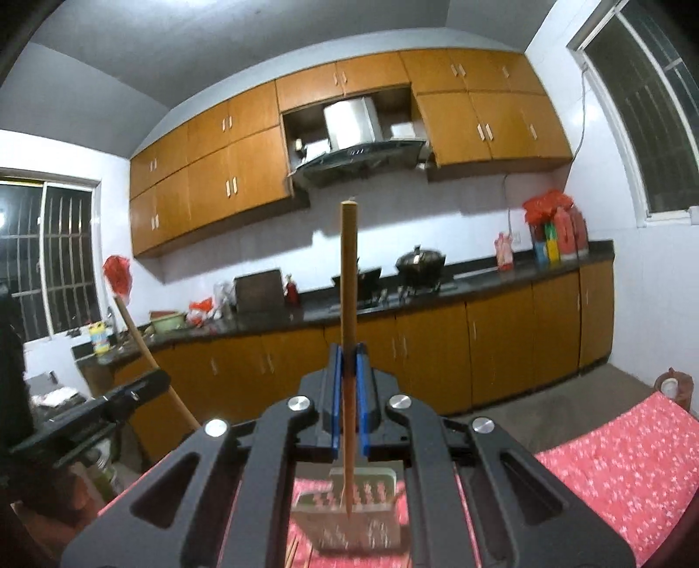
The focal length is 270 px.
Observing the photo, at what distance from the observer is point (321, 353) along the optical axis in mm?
1412

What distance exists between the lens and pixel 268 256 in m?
2.015

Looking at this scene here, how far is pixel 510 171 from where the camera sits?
1.641 meters

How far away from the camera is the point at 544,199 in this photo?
60.26 inches

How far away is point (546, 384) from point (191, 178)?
9.324ft

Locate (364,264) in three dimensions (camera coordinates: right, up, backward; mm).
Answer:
(111, 148, -1911)

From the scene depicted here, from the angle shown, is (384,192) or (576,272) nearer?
(576,272)

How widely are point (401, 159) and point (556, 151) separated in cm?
116.1

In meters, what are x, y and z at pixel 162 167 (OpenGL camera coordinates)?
(-1.552, 0.977, -1.681)

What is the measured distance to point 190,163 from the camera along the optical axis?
163.9cm

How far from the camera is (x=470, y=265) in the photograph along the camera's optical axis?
5.870 feet

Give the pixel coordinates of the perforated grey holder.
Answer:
(356, 511)

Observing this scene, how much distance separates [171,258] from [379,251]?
1951 millimetres

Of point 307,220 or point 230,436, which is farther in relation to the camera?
point 307,220

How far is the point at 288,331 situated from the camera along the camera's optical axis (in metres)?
1.424

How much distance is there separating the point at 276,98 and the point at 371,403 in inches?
79.67

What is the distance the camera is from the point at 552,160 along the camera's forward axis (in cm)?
133.9
